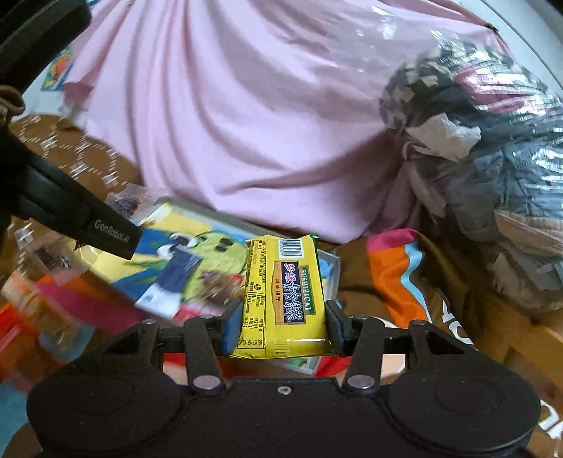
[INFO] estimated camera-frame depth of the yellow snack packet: 14 centimetres
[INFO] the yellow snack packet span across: 4 centimetres
